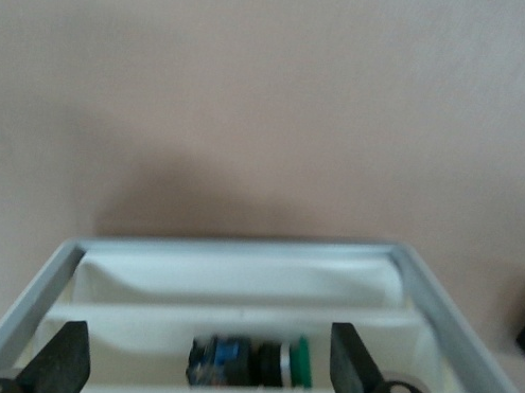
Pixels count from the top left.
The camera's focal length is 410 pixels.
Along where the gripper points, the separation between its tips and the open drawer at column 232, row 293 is 172 mm.
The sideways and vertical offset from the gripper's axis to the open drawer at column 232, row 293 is 8 mm to the right and 38 mm down.
